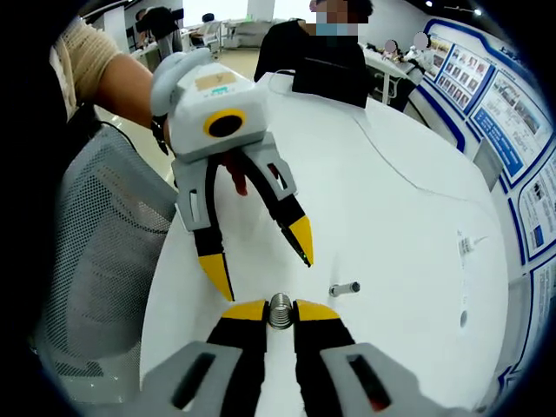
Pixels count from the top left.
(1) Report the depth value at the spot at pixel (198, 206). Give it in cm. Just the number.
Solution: 13.6
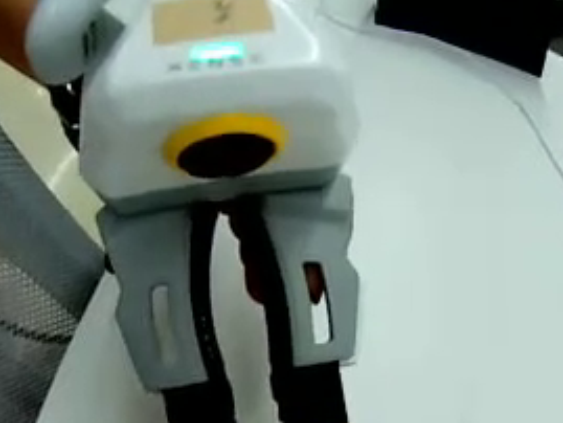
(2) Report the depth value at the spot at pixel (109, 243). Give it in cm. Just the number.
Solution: 13.4
